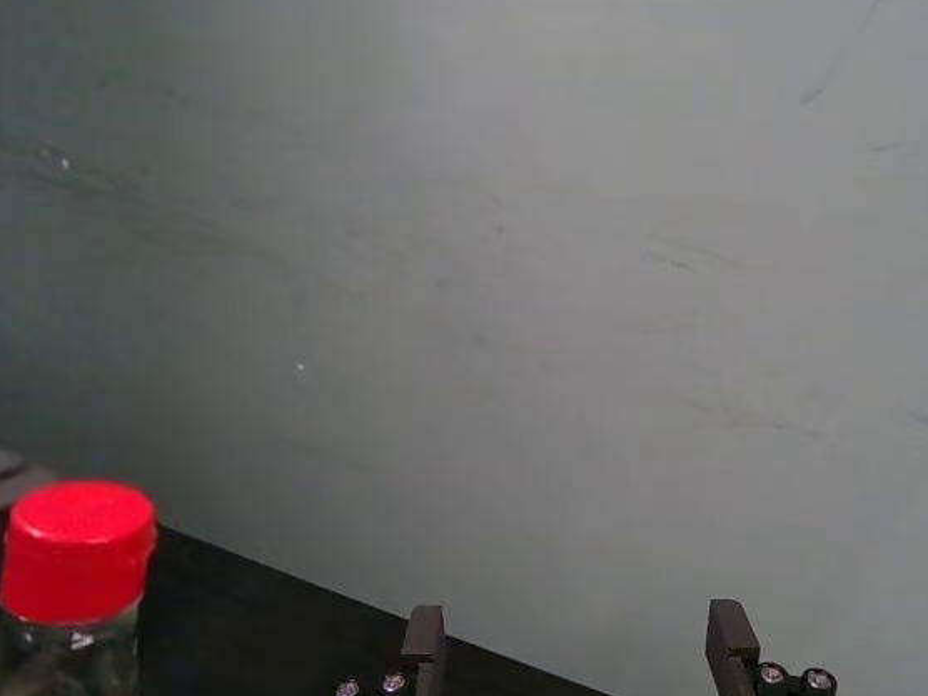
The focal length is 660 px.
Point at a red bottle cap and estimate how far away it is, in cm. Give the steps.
Pixel: (82, 538)
Endpoints: (70, 623), (87, 481)
Apparent size = sqrt((87 - 70)^2 + (623 - 481)^2) = 143 px
Real size ≈ 3.4 cm
Distance from the camera = focal length * real size / apparent size = 660 * 3.4 / 143 = 15.7 cm
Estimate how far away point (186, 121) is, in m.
0.69
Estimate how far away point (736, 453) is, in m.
0.67
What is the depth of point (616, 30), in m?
0.59
